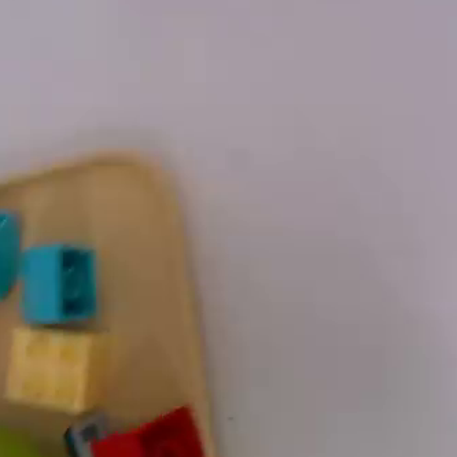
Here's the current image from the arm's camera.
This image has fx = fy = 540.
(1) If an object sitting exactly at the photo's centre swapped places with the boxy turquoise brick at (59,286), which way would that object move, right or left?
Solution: left
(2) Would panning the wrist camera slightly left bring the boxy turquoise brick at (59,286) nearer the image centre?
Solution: yes
